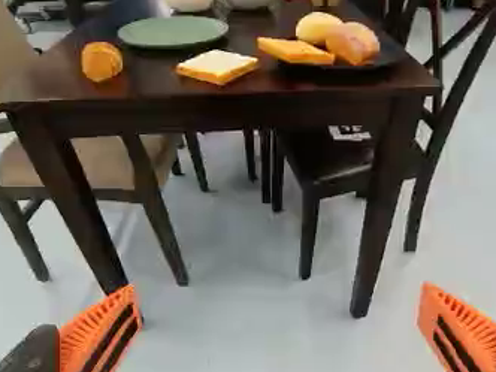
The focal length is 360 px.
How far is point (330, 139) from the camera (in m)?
1.04
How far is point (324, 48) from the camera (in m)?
0.77
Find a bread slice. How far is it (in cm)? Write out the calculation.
Pixel: (289, 51)
Endpoints: (259, 48), (334, 56)
Apparent size = sqrt((334 - 259)^2 + (56 - 48)^2) = 75 px
True size ≈ 14.5 cm
Depth = focal length * true size / apparent size = 360 * 14.5 / 75 = 69.6 cm
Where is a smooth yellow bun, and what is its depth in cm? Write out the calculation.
Pixel: (351, 41)
Endpoints: (343, 59), (365, 25)
Apparent size = sqrt((365 - 343)^2 + (59 - 25)^2) = 40 px
True size ≈ 7.6 cm
Depth = focal length * true size / apparent size = 360 * 7.6 / 40 = 68.4 cm
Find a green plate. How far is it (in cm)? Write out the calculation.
Pixel: (180, 30)
Endpoints: (118, 36), (227, 27)
Apparent size = sqrt((227 - 118)^2 + (36 - 27)^2) = 109 px
True size ≈ 24.9 cm
Depth = focal length * true size / apparent size = 360 * 24.9 / 109 = 82.2 cm
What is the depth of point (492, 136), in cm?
196.8
